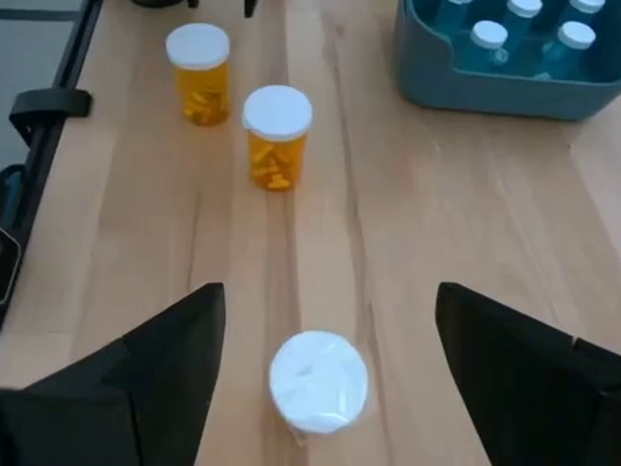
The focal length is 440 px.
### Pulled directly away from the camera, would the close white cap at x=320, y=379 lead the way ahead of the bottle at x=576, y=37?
No.

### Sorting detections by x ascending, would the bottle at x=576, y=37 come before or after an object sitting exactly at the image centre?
After.

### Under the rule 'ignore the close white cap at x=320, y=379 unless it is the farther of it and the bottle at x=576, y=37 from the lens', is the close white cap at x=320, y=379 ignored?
Yes.

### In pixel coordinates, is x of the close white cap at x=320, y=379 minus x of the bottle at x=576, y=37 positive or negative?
Negative.

